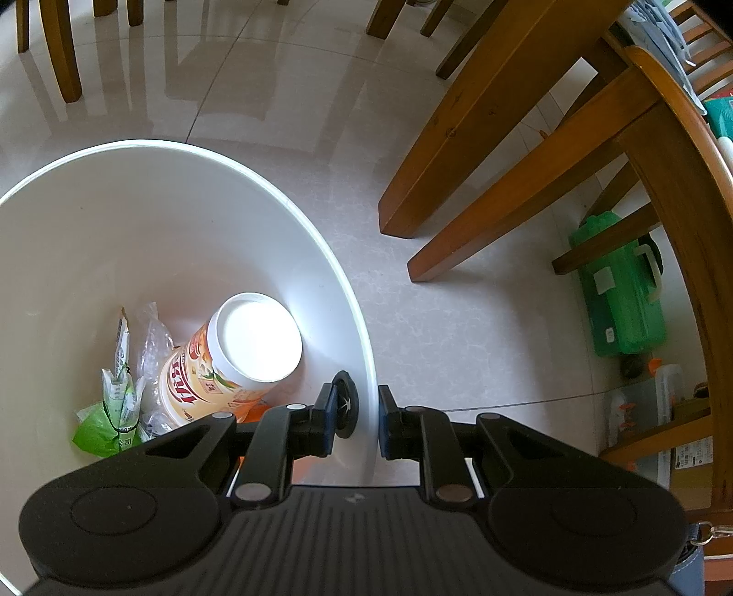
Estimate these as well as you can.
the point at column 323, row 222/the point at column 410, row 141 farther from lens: the point at column 410, row 141
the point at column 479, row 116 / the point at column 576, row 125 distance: 10.4 cm
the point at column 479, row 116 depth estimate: 27.5 cm
